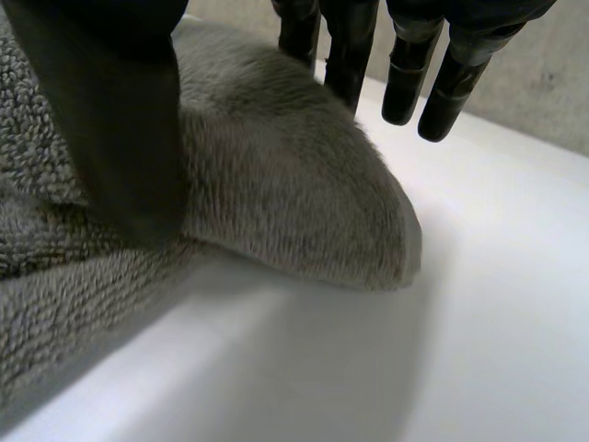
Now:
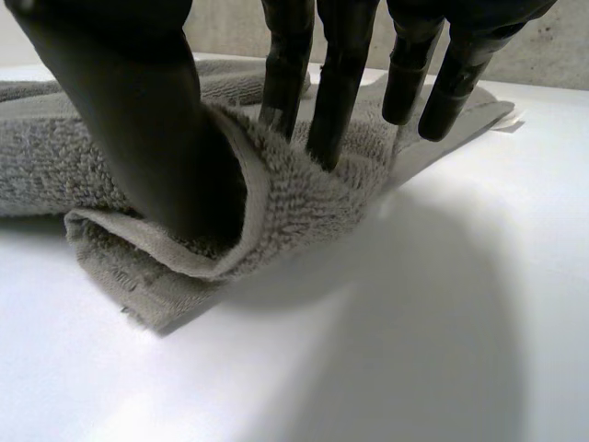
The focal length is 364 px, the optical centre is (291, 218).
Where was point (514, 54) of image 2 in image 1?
[511, 96]
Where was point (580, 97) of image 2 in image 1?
[566, 160]
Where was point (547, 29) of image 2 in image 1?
[550, 76]
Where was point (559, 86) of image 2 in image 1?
[549, 140]
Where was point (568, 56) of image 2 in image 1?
[565, 111]
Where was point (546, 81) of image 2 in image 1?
[537, 132]
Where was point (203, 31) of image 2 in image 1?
out of view
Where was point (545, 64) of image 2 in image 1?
[540, 114]
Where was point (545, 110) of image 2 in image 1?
[526, 171]
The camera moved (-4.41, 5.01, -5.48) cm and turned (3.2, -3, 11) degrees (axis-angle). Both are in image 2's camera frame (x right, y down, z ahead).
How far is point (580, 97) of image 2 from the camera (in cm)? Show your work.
In image 1: (566, 160)
Lens distortion: small
Corrected for the turn = (566, 160) rotated by (-3.2, 3, -11) degrees = (579, 124)
Shift in y = 124 − 97 = 27 px
Pixels from centre = 124 − 218 = -94 px
Depth = (focal length × move down − pixels from centre × move ahead) / shift = (364 × 5.01 − (-94) × (-5.48)) / 27 = (1823.64 − 515.12) / 27 = 1308.52 / 27 = 48.5 cm
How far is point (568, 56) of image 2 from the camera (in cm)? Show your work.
In image 1: (565, 111)
Lens distortion: small
Corrected for the turn = (565, 111) rotated by (-3.2, 3, -11) degrees = (566, 76)
Shift in y = 76 − 56 = 20 px
Pixels from centre = 76 − 218 = -142 px
Depth = (focal length × move down − pixels from centre × move ahead) / shift = (364 × 5.01 − (-142) × (-5.48)) / 20 = (1823.64 − 778.16) / 20 = 1045.48 / 20 = 52.3 cm
